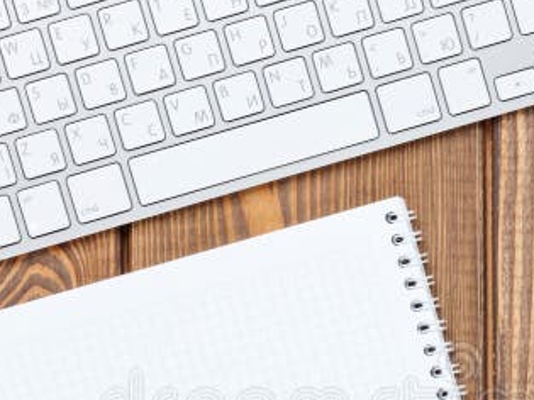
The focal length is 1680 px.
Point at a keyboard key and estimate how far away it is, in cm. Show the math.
Position in the image: (253, 148)
Opposite edges: (134, 183), (372, 114)
Size in the image = √((372 - 134)² + (183 - 114)²) = 248 px
Real size ≈ 9.3 cm
Depth = focal length · real size / size in the image = 1680 · 9.3 / 248 = 63.0 cm
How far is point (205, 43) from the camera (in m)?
0.63
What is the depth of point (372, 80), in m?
0.63
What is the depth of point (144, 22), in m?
0.63
